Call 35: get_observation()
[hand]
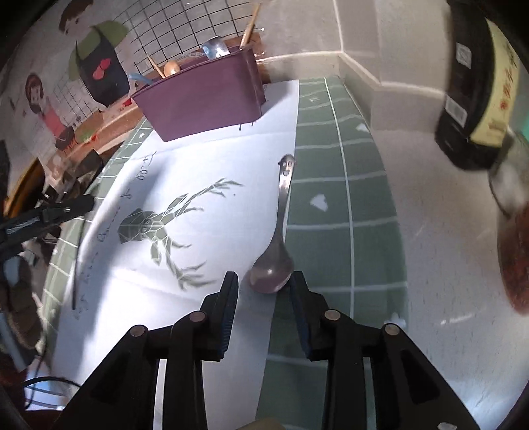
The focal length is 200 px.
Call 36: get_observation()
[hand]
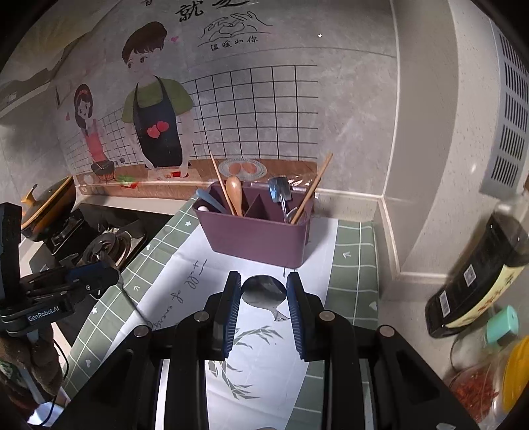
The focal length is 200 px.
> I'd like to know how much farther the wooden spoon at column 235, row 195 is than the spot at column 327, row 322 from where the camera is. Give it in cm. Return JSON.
{"estimate_cm": 27.8}
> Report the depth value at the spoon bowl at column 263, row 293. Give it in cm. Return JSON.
{"estimate_cm": 12.1}
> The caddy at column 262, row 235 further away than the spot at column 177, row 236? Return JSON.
{"estimate": false}
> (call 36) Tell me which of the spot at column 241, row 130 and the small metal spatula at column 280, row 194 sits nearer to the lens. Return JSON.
{"estimate": "small metal spatula at column 280, row 194"}
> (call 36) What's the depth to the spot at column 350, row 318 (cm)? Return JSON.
{"estimate_cm": 25.2}
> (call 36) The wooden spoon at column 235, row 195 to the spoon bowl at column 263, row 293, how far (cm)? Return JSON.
{"estimate_cm": 25.1}
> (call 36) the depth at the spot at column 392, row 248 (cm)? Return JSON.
{"estimate_cm": 27.6}
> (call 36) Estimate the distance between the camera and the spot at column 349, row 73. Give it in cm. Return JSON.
{"estimate_cm": 24.8}
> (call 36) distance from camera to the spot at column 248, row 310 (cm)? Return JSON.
{"estimate_cm": 28.6}
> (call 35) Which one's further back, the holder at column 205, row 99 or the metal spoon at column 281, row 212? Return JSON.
{"estimate": "holder"}
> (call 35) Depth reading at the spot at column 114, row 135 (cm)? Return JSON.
{"estimate_cm": 44.7}
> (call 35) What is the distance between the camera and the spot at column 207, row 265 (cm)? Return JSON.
{"estimate_cm": 15.1}
